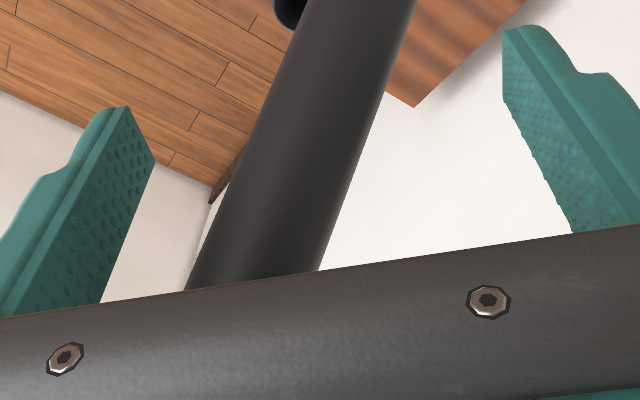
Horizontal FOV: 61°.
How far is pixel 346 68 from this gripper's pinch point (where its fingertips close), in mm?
23

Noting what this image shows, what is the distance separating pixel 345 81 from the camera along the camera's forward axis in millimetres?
128

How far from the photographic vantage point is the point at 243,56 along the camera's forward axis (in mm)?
1714

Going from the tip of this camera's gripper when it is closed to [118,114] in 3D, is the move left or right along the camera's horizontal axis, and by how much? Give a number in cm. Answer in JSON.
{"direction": "left", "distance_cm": 5.3}

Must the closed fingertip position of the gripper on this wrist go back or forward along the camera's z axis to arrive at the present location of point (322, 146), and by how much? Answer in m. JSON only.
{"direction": "back", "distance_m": 0.026}

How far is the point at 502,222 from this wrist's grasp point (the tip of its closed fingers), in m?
0.49

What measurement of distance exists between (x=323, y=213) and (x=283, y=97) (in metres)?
0.03

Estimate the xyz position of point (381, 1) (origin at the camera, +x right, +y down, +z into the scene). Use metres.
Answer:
(0.015, -0.049, 0.134)

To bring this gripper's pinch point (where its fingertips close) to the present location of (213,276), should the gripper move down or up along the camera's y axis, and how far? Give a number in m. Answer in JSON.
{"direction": "down", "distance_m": 0.044}

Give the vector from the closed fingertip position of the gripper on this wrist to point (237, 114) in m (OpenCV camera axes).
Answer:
(-0.287, -0.272, 1.757)

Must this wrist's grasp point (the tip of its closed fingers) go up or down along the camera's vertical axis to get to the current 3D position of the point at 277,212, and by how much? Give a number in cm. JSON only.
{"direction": "down", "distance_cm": 3.0}

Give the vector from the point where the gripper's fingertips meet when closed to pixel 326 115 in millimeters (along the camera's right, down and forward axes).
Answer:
(3, 8, -25)

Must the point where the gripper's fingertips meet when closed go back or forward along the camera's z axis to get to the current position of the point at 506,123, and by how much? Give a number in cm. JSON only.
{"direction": "forward", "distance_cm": 51.5}

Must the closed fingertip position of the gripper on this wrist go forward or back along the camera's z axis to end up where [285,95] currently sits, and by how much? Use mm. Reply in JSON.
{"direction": "back", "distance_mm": 22}

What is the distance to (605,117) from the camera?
100 mm

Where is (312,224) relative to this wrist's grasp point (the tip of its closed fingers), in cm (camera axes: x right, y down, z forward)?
(0.0, 3.3, -2.8)

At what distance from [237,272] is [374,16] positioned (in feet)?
0.23

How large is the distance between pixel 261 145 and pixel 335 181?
0.02 meters

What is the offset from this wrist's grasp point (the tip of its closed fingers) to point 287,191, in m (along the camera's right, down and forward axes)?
(-0.006, 0.025, -0.030)

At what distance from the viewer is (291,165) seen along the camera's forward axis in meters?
0.12
